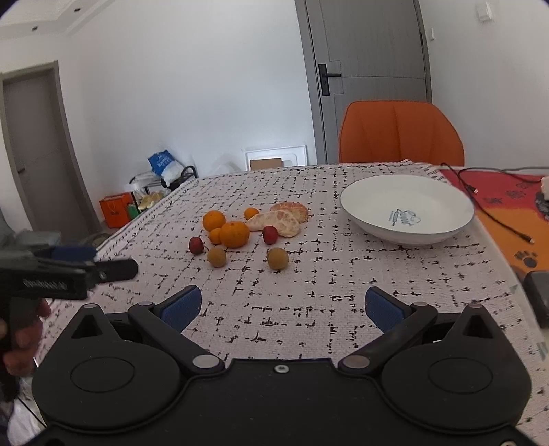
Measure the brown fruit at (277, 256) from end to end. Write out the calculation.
Real size ≈ 2.8 cm
Opposite edges: (277, 247), (277, 271)
Size in the image = 271 − 247 = 24 px
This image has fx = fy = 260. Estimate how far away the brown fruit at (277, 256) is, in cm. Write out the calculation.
Distance from the camera = focal length × real size ÷ size in the image = 260 × 2.8 ÷ 24 = 30.3 cm
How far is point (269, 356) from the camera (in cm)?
20.0
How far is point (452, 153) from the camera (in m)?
0.72
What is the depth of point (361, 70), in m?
1.45
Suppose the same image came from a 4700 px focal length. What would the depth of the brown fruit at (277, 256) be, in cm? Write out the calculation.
Distance from the camera = focal length × real size ÷ size in the image = 4700 × 2.8 ÷ 24 = 548.3 cm
